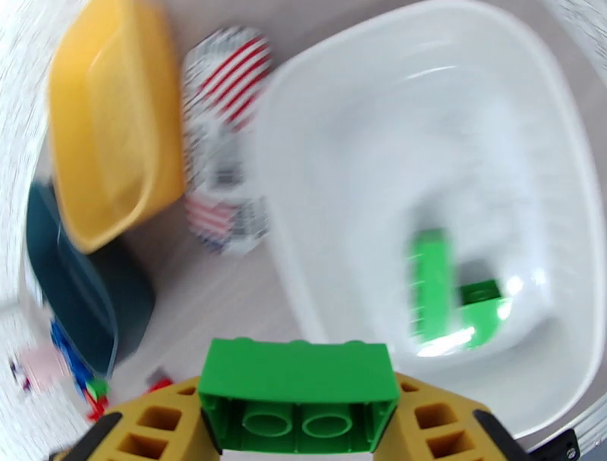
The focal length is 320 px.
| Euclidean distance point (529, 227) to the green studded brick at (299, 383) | 17.9 centimetres |
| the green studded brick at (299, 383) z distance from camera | 6.6 centimetres |
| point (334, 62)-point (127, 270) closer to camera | point (334, 62) |
